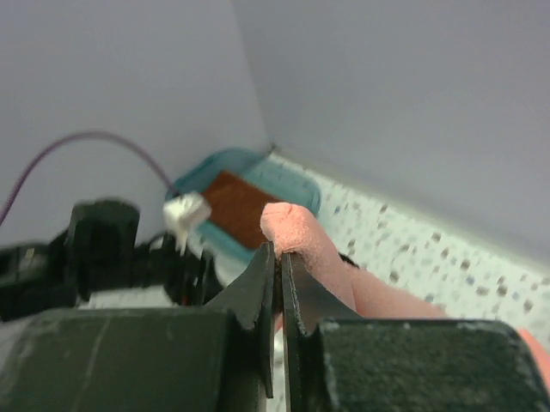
(1) What's the depth of the spot at pixel <425, 64> in this frame? (Unit: cm)
Solution: About 53.0 centimetres
(2) What's the depth of the spot at pixel <271, 150> in this frame? (Unit: cm)
Solution: About 103.4 centimetres
(3) What's the depth of the spot at pixel <93, 51> in this frame? (Unit: cm)
Solution: About 62.0 centimetres
(4) What's the depth of the spot at pixel <443, 163> in this frame? (Unit: cm)
Solution: About 62.6 centimetres
(5) What's the depth of the spot at pixel <507, 303> in this frame? (Unit: cm)
Solution: About 55.7 centimetres
(6) What's the depth of the spot at pixel <331, 215> in this frame? (Unit: cm)
Solution: About 77.8 centimetres
(7) At what distance from the camera does the spot at pixel <498, 133> appear? (Unit: cm)
Solution: About 51.6 centimetres
